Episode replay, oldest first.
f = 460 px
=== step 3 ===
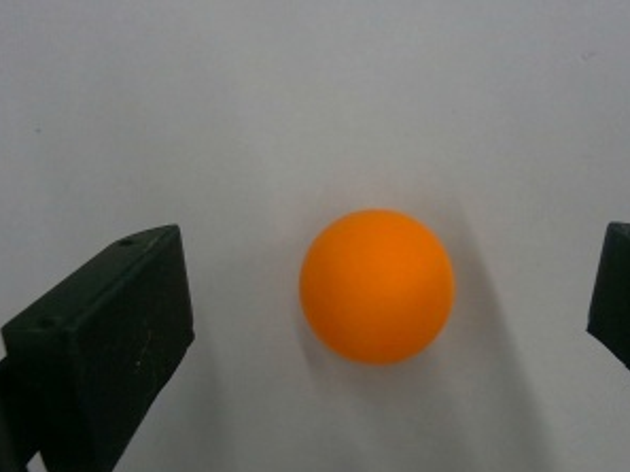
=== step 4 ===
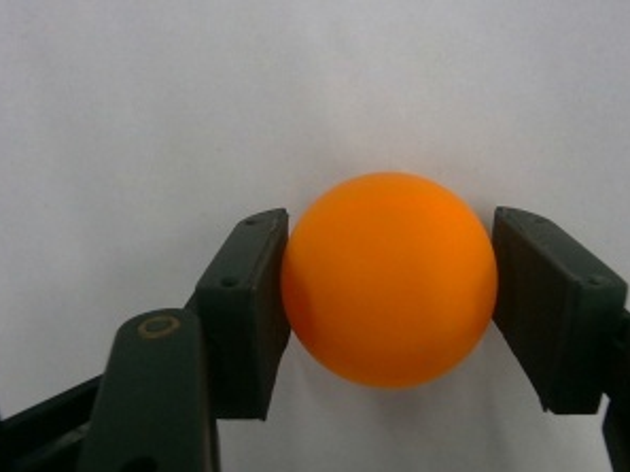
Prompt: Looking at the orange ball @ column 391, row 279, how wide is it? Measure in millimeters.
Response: about 37 mm

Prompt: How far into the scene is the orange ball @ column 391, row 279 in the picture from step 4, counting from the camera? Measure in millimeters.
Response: about 74 mm

